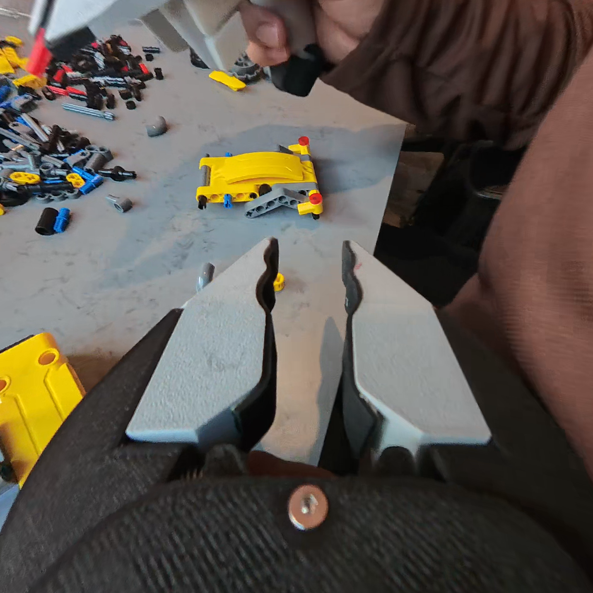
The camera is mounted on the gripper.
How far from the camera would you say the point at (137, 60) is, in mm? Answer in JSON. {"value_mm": 311}
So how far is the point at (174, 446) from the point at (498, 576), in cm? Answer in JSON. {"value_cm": 5.3}
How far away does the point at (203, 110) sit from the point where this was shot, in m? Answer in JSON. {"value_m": 0.283}
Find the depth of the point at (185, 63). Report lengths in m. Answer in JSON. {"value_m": 0.323}
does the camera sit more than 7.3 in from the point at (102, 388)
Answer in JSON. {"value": false}
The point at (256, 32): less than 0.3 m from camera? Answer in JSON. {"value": true}
